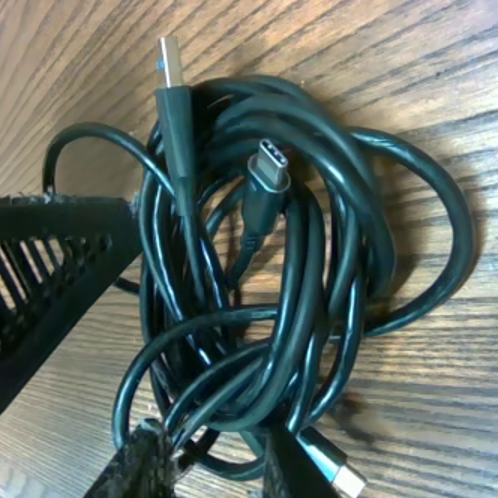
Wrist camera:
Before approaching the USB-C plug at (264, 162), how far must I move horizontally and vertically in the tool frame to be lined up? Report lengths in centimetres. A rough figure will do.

Right 1 centimetre, then up 5 centimetres.

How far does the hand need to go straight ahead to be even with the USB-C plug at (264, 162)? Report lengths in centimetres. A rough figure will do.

Approx. 5 centimetres.

